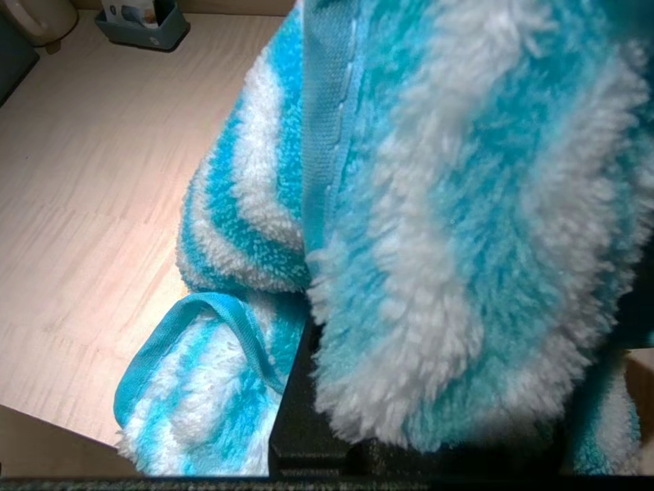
For the log: distance between point (63, 189) and point (161, 264) in cm?
19.4 centimetres
Between point (217, 116) and point (52, 73), which is nearer the lens?
point (217, 116)
In the actual world, point (204, 119) is how far from point (107, 136) in cm?
13.4 centimetres
Could you figure out which of point (63, 189) and point (161, 264) is farther away?
point (63, 189)
Now find how far point (221, 25) is from point (52, 73). [cm]
26.8 centimetres
